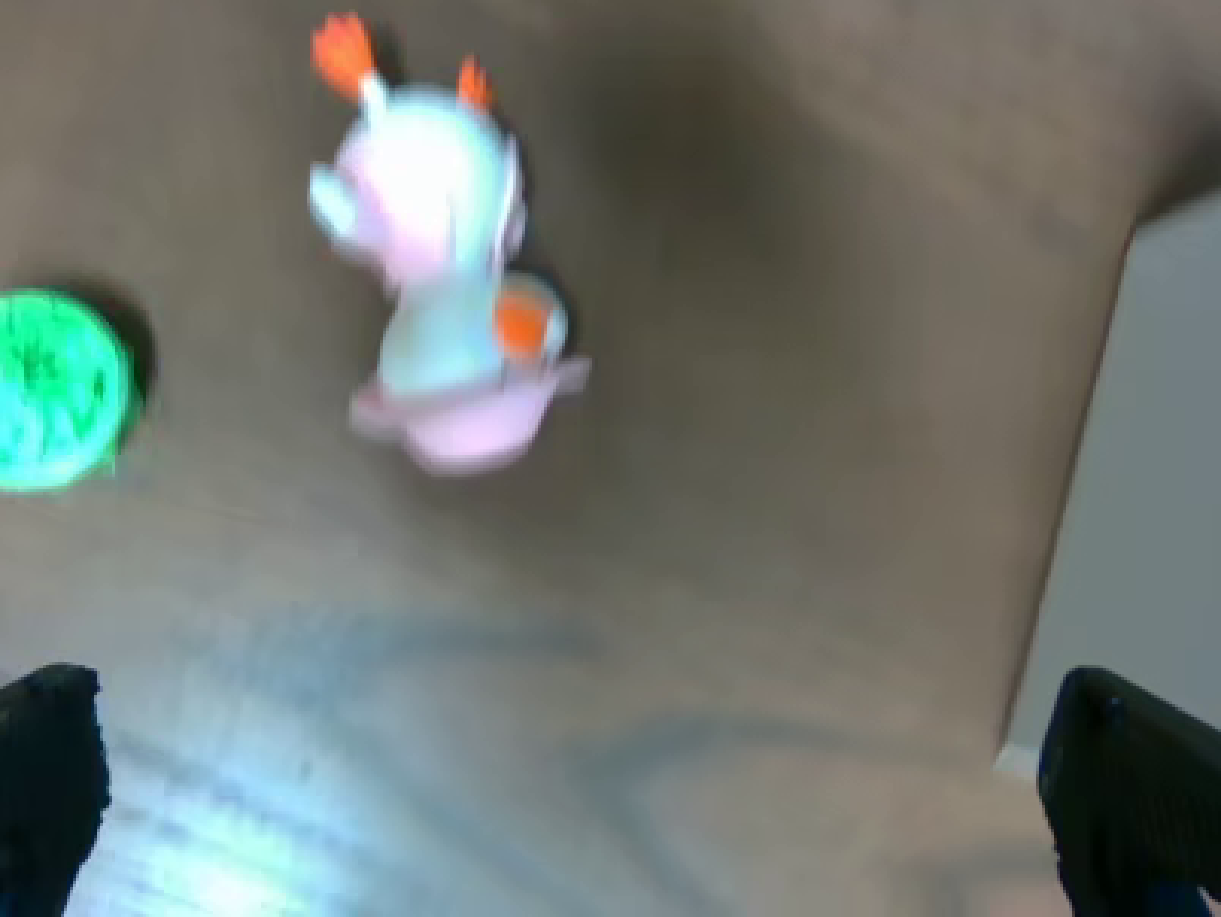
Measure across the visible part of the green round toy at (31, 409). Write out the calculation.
True size ~ 5.4 cm
Edges: (31, 293), (31, 490)
Size in pixels = 490 - 293 = 197 px
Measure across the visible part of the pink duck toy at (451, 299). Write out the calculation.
True size ~ 10.8 cm
Edges: (410, 86), (485, 468)
Size in pixels = sqrt((485 - 410)**2 + (468 - 86)**2) = 389 px
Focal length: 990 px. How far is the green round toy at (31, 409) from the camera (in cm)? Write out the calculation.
Distance from the camera = focal length * true size / size in pixels = 990 * 5.4 / 197 = 27.1 cm
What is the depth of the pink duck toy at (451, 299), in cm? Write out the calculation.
Distance from the camera = focal length * true size / size in pixels = 990 * 10.8 / 389 = 27.5 cm
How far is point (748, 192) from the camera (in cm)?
33.1
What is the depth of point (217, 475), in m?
0.293
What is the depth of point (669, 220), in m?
0.326
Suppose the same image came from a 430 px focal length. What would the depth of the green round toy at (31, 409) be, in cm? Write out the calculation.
Distance from the camera = focal length * true size / size in pixels = 430 * 5.4 / 197 = 11.8 cm
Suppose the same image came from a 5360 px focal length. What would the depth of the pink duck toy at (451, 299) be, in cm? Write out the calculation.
Distance from the camera = focal length * true size / size in pixels = 5360 * 10.8 / 389 = 148.8 cm
